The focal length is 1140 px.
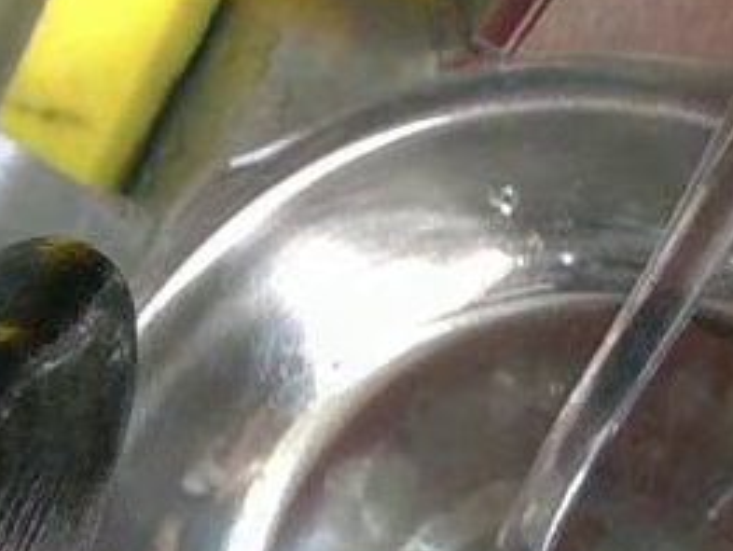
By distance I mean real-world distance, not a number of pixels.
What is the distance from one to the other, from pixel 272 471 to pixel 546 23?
0.236ft

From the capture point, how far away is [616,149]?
0.391ft

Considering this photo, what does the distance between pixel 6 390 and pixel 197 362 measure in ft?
0.239

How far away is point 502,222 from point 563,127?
17 mm

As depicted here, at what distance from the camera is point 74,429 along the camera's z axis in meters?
0.088

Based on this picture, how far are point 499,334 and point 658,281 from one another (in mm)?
30

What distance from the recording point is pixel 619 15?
0.150 meters

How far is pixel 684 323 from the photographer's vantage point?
0.116 meters

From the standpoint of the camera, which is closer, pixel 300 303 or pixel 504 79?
pixel 504 79

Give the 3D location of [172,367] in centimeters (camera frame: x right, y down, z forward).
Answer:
(-2.5, 1.2, 15.0)

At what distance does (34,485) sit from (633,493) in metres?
0.070

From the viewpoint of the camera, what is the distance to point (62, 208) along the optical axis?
45.0cm

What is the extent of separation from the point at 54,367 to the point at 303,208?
0.061 meters

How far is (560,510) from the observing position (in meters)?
0.129

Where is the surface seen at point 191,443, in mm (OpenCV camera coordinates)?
(-23, 22, 152)

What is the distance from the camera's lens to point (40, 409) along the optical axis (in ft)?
0.266

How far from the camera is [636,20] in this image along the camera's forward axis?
0.149 m

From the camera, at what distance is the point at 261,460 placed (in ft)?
0.499

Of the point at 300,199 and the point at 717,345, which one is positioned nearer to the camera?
the point at 717,345

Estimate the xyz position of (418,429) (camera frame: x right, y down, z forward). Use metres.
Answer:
(0.007, 0.019, 0.144)
